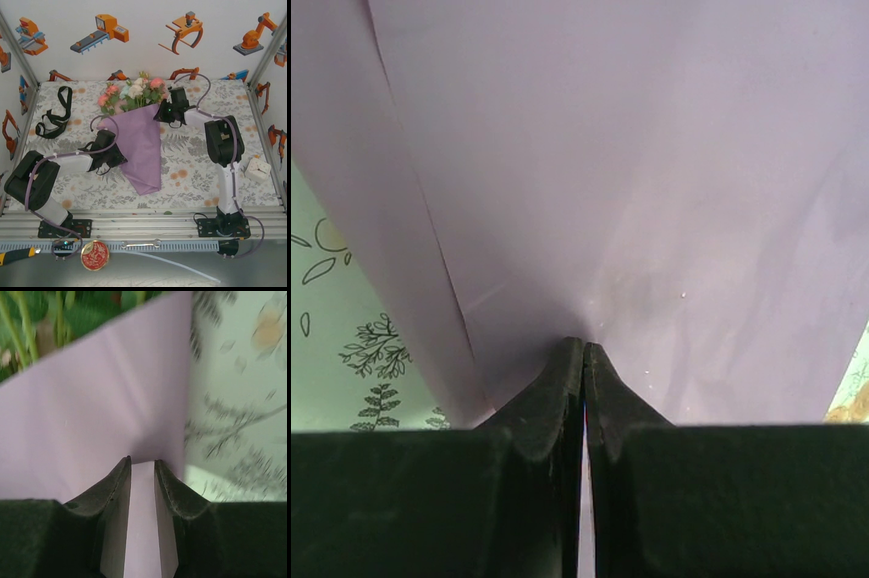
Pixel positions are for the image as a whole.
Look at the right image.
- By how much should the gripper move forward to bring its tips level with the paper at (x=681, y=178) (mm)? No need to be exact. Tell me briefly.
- Roughly 38 mm.
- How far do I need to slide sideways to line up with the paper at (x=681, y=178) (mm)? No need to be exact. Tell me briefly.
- Around 30 mm right.
